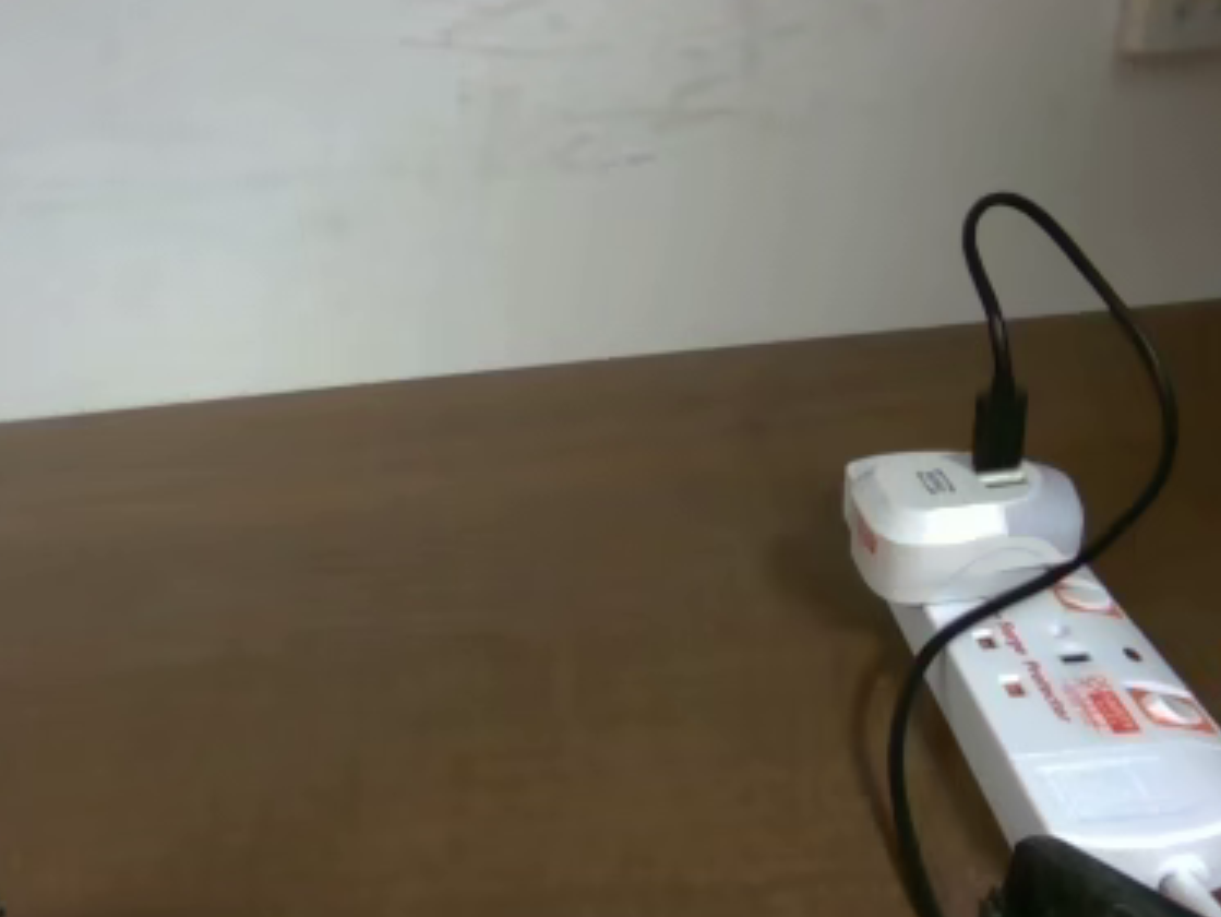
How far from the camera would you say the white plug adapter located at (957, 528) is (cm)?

About 34 cm.

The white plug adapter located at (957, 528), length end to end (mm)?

Somewhere around 72 mm.

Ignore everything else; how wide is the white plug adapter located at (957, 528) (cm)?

Somewhere near 5 cm.

